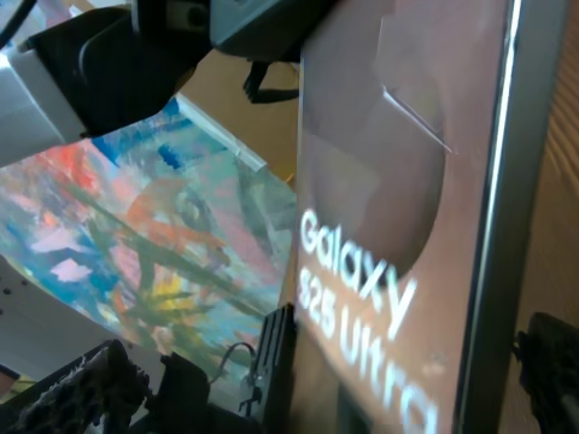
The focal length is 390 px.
Relative to the camera, is the point at [17, 205] farther off than the point at [542, 262]?
Yes.
Relative to the camera, is the point at [534, 274] farther off than the point at [47, 46]?
Yes.
Relative to the camera, is the point at [152, 365] farther off than the point at [33, 309]?
Yes.
How far apart, point to point, are the point at [542, 262] and the point at [71, 355] in inches? Just the number.
16.4
In the actual world, the point at [534, 274] is how far from the point at [17, 205] in inches? Just the number.
50.0
How far from the camera would you say the point at [71, 355] is in inches? Just the number.
13.8
